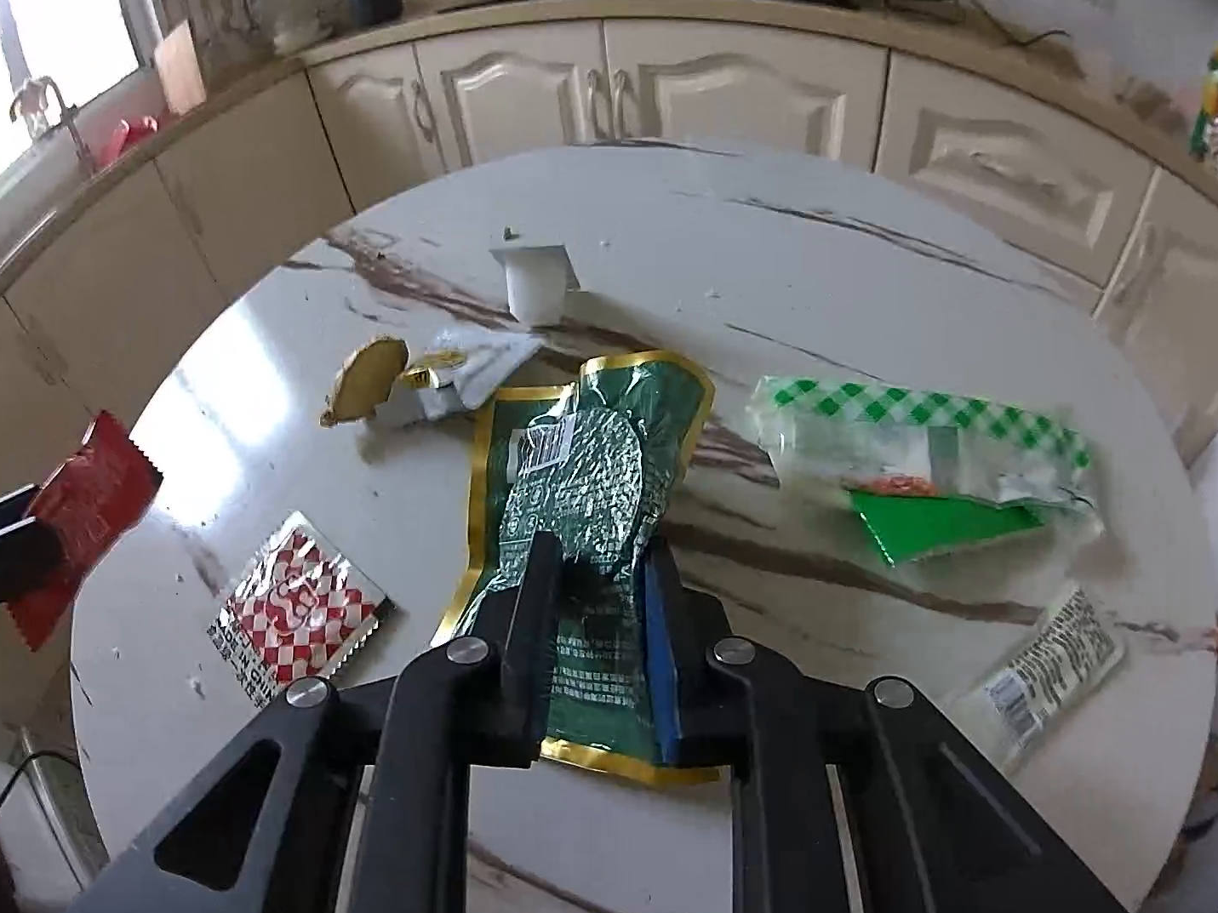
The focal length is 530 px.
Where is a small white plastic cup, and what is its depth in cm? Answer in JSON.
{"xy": [538, 284], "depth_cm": 21.8}
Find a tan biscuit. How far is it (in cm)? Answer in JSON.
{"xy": [368, 378], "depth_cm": 19.7}
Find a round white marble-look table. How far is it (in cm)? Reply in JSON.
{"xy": [900, 280], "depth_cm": 23.7}
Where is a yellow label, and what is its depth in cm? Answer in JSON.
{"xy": [418, 376], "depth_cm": 19.9}
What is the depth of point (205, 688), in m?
0.14
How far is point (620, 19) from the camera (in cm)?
61.2
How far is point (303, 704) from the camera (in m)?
0.06
